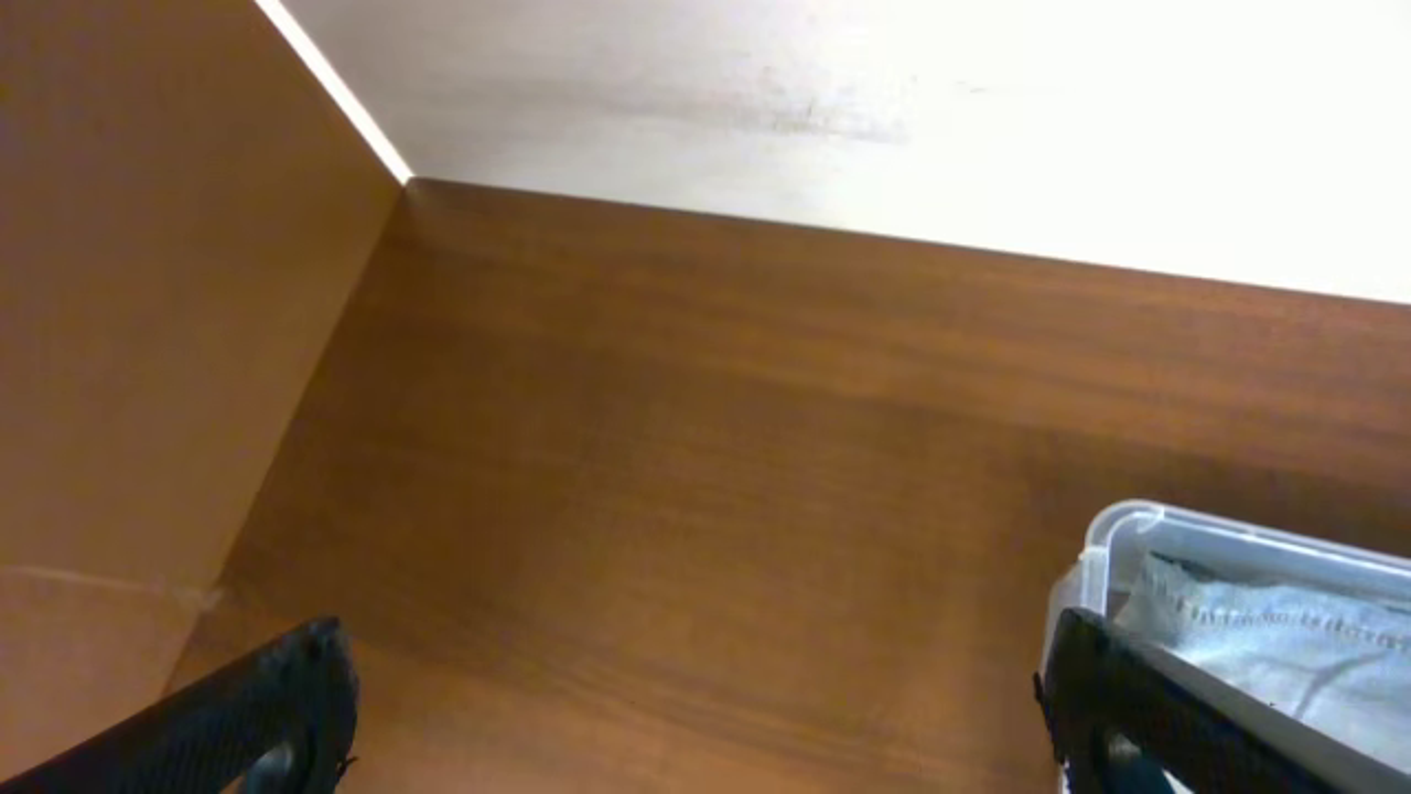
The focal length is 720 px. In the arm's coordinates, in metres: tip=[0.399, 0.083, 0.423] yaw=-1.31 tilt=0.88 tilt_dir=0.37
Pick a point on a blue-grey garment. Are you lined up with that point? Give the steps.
Blue-grey garment: pixel (1295, 642)
Spot straight below the gripper: (794, 702)
Error right in the image ≈ 0.269 m
Error up in the image ≈ 0.027 m
Image right, in the arm's axes = (cos(yaw), sin(yaw)) = (cos(-1.31), sin(-1.31)) = (0.258, -0.966)
Image up, in the arm's axes = (-sin(yaw), cos(yaw)) = (0.966, 0.258)
Move = error right × image right + error up × image up = 0.269 × (0.258, -0.966) + 0.027 × (0.966, 0.258) = (0.095, -0.253) m
Target = tip + move = (0.399, 0.083) + (0.095, -0.253) = (0.494, -0.170) m
Length of the move = √(0.095² + (-0.253)²) = 0.270 m
Lined up (within 0.02 m)? 0.270 ≥ 0.02, so no
